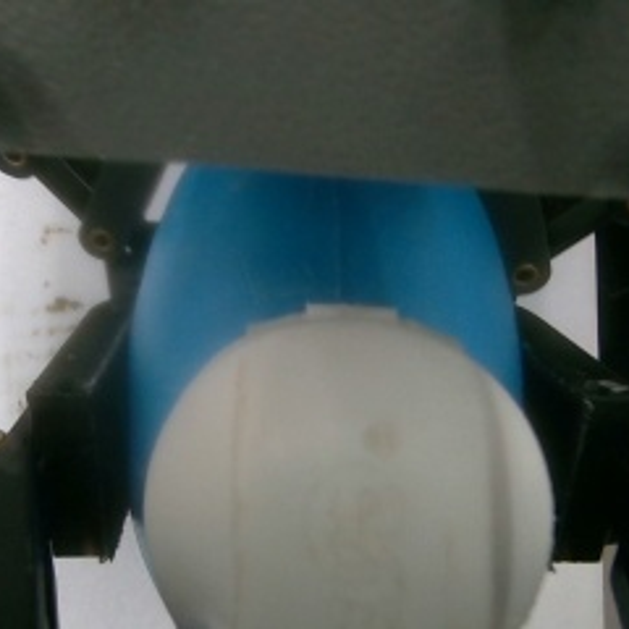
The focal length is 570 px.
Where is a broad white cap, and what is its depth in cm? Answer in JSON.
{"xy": [352, 509], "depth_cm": 5.8}
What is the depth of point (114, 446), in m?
0.079
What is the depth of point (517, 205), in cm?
8.5
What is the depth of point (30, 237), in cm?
25.5
